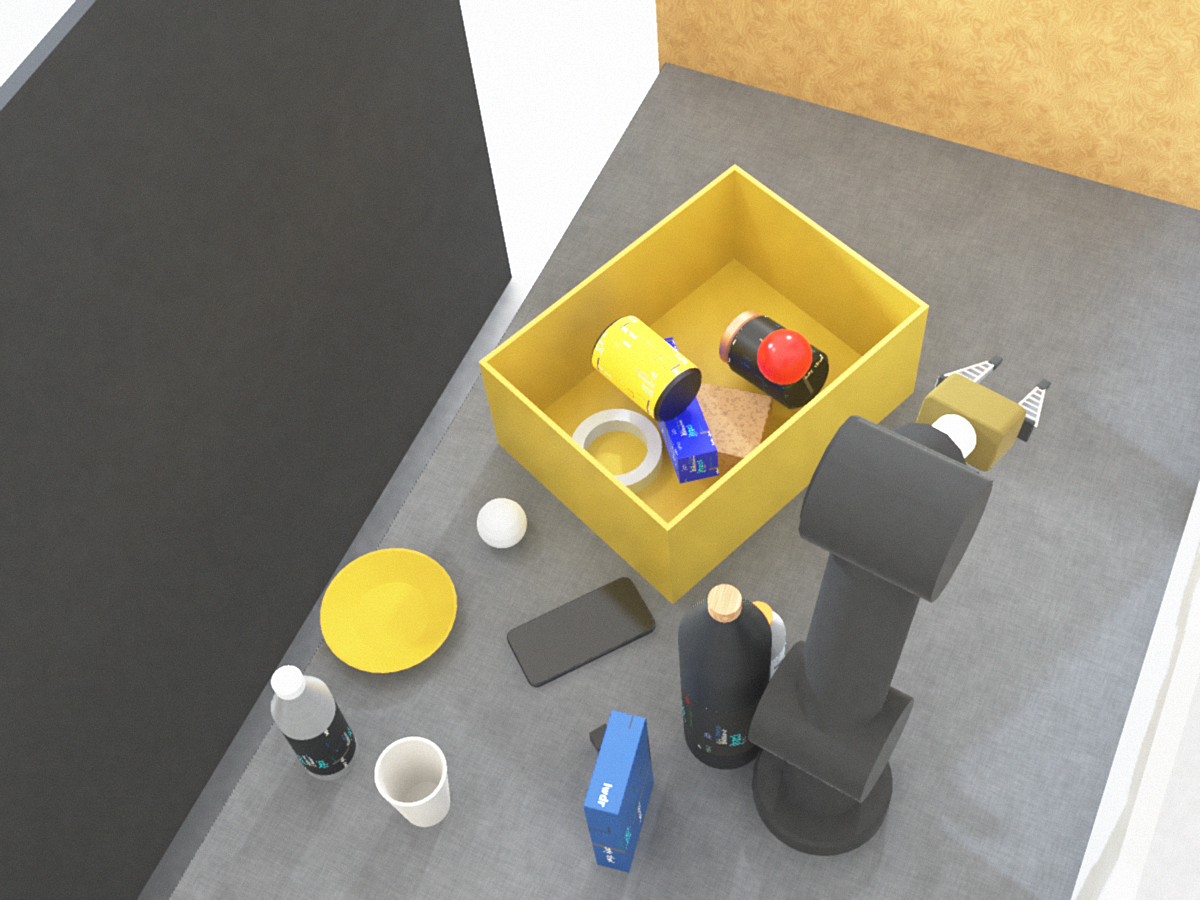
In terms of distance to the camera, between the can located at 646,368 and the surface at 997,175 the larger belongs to the surface at 997,175.
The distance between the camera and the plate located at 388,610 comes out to 1.75 m.
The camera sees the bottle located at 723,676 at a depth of 1.43 m.
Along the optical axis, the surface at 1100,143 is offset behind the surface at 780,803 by 0.39 m.
